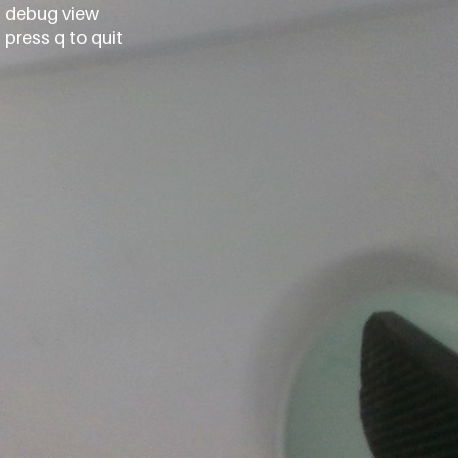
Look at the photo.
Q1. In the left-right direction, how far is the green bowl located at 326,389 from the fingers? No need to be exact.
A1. From here, 88 mm to the right.

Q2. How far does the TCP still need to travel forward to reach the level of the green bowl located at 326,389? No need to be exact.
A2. Approximately 193 mm.

